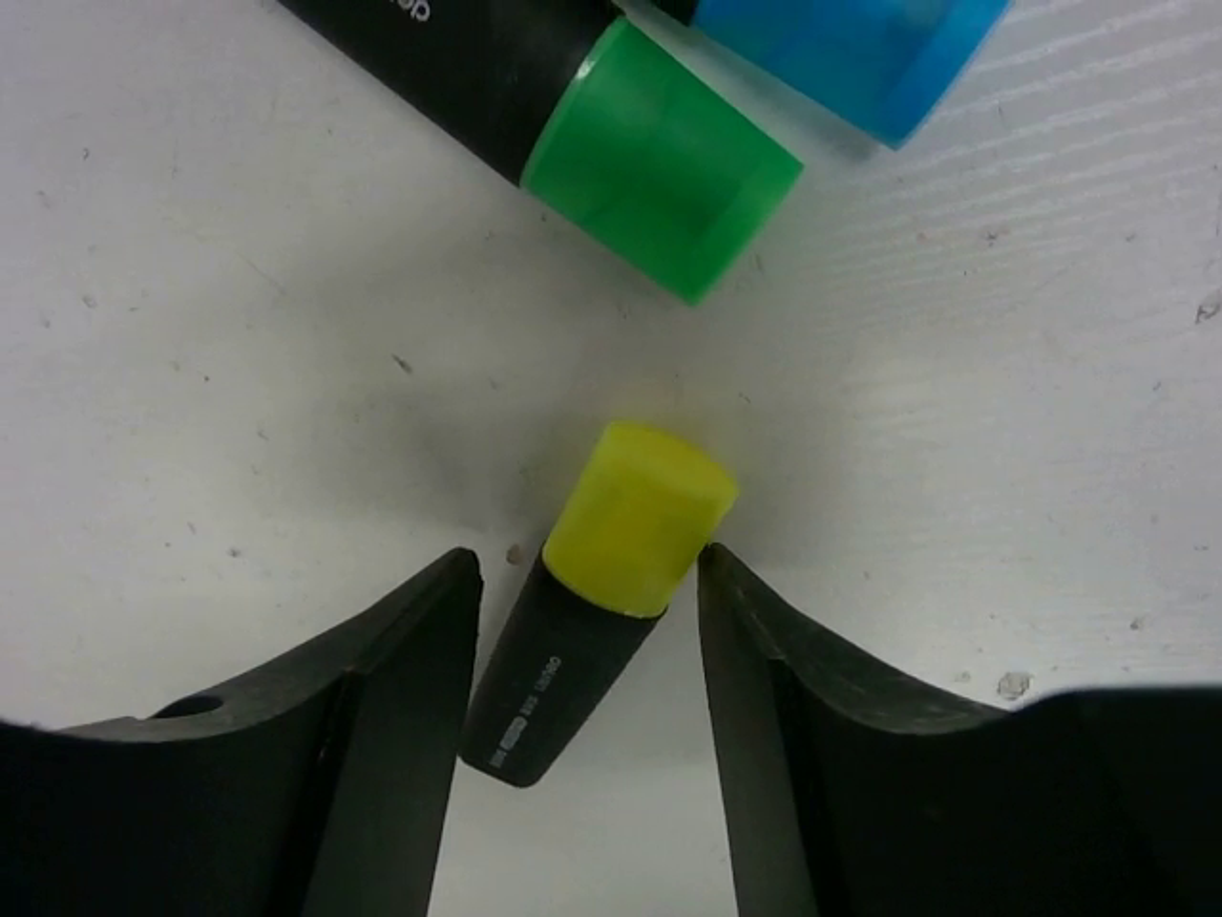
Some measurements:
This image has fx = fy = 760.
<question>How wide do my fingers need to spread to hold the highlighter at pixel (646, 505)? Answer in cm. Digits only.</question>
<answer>3</answer>
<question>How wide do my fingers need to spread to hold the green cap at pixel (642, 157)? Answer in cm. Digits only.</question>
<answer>3</answer>
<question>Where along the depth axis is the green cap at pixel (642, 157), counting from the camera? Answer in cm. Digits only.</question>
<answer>10</answer>
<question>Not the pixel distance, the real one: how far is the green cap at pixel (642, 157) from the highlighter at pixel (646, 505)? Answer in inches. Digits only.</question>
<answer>2</answer>
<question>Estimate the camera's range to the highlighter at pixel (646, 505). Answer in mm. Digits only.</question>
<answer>133</answer>
